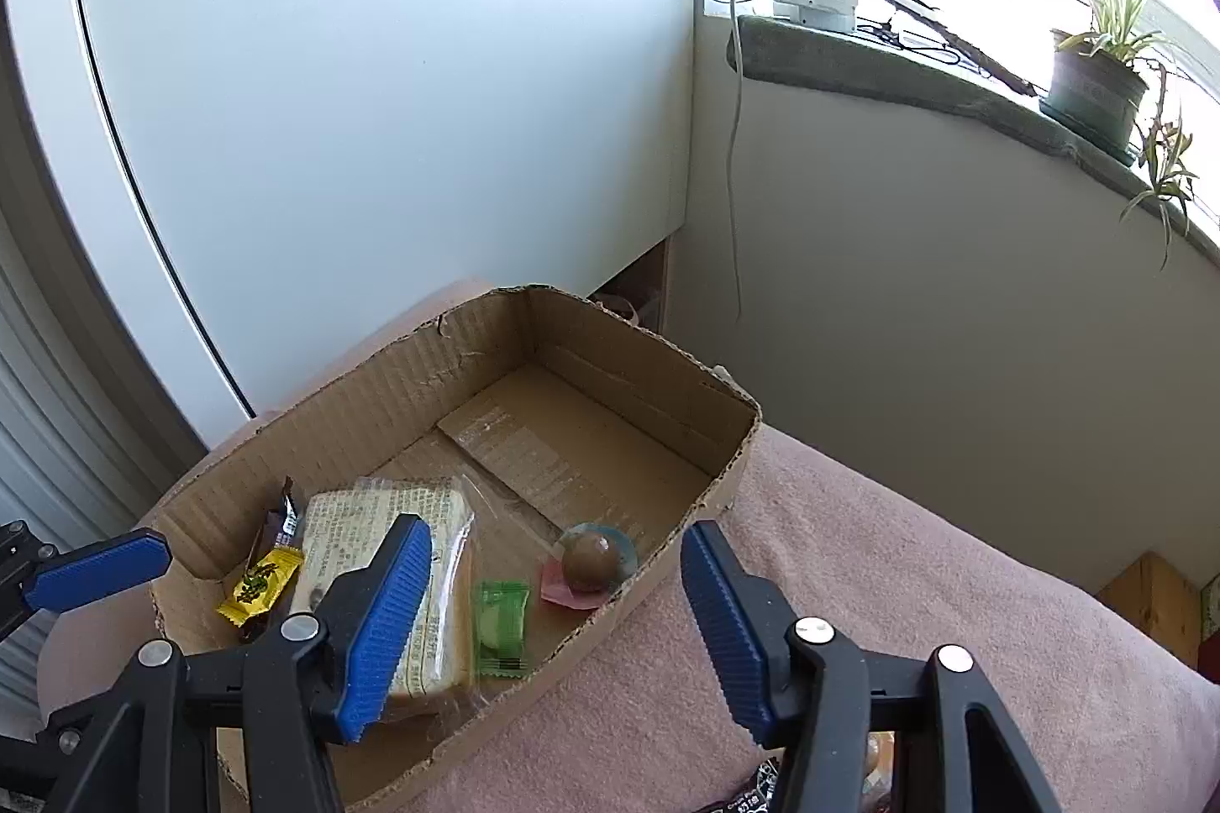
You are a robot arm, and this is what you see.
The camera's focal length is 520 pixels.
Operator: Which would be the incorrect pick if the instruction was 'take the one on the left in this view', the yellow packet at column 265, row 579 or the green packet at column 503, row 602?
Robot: The green packet
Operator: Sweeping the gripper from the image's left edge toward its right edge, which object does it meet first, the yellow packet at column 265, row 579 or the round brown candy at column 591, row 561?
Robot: The yellow packet
